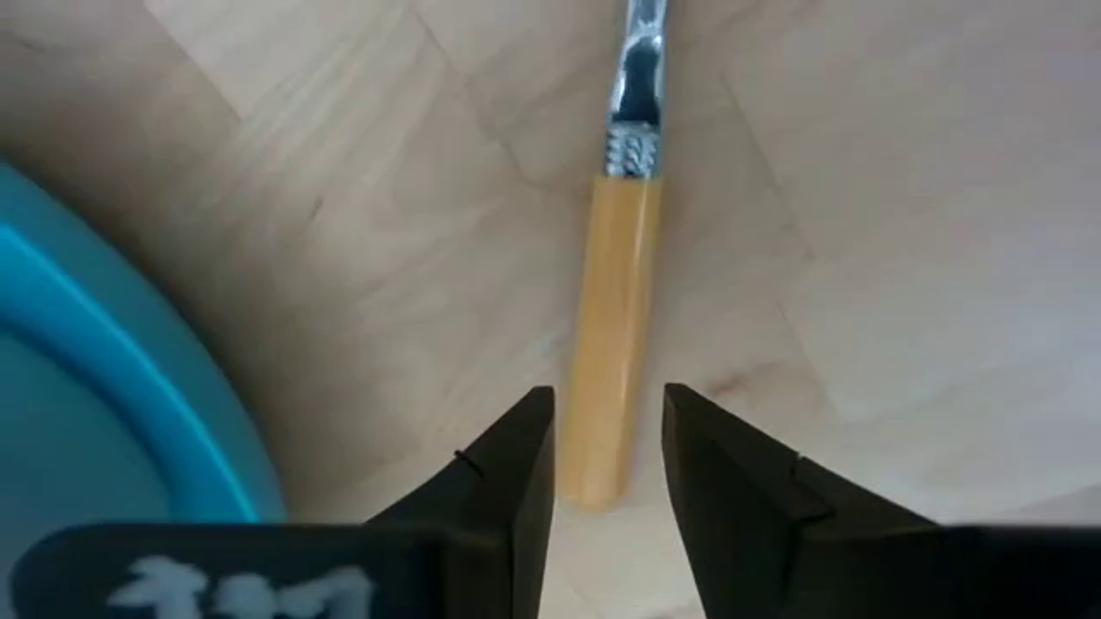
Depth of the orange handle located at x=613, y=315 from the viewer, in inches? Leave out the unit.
5

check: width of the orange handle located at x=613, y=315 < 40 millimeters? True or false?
true

